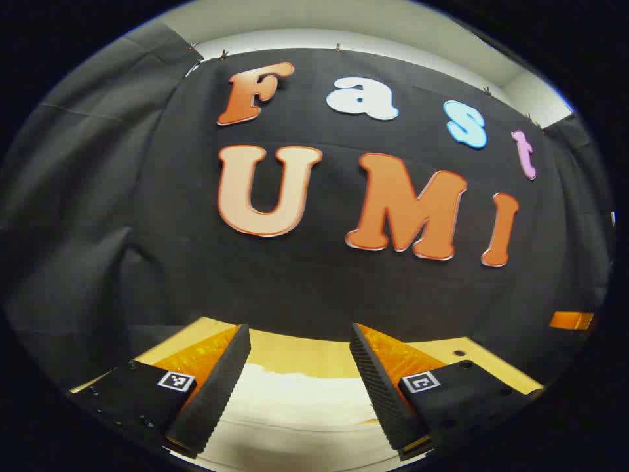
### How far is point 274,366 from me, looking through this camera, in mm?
445mm

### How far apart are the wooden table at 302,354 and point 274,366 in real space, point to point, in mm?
108mm

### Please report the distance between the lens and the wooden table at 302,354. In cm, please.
52.9cm

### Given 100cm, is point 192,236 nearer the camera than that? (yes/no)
Yes

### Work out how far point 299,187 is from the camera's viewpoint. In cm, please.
60.1cm

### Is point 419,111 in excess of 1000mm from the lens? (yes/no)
No

